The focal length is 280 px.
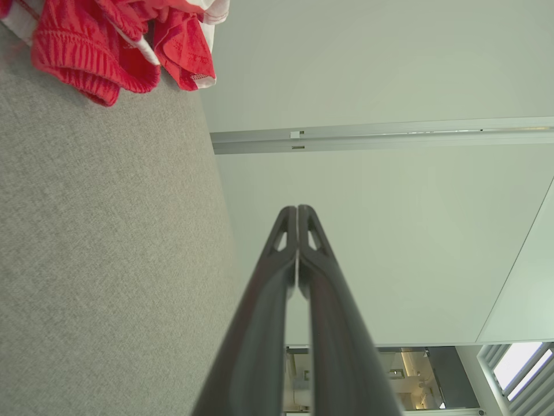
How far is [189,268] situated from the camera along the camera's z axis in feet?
1.06

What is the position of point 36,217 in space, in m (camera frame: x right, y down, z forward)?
(-0.129, 0.005, 0.151)

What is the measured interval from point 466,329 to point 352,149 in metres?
0.90

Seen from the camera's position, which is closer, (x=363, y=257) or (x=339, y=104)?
(x=339, y=104)

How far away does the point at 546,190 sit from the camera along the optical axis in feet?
2.35

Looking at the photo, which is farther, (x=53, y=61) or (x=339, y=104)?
(x=339, y=104)

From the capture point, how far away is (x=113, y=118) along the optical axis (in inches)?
8.03

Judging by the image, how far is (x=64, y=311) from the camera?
16.9 centimetres

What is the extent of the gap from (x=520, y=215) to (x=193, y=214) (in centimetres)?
90.7

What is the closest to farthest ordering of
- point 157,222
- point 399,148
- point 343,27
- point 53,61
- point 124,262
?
point 53,61, point 124,262, point 157,222, point 343,27, point 399,148

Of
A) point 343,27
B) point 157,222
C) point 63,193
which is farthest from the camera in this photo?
point 343,27

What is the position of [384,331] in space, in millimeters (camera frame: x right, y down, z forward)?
(441, 509, 1152)

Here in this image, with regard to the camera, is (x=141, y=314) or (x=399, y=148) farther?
(x=399, y=148)

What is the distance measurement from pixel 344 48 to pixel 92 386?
2.268ft

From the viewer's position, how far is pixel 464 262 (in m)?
0.90

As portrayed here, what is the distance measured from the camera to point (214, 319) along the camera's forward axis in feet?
1.30

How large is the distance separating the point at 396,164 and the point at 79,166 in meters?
0.73

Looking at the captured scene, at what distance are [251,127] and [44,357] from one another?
657 millimetres

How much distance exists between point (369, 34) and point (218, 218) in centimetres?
51.2

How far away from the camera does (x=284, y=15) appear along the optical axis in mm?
591

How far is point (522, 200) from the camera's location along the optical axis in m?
0.74

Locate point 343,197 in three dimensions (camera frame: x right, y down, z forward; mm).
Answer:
(196, -32, 828)

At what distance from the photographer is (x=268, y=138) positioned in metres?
0.75
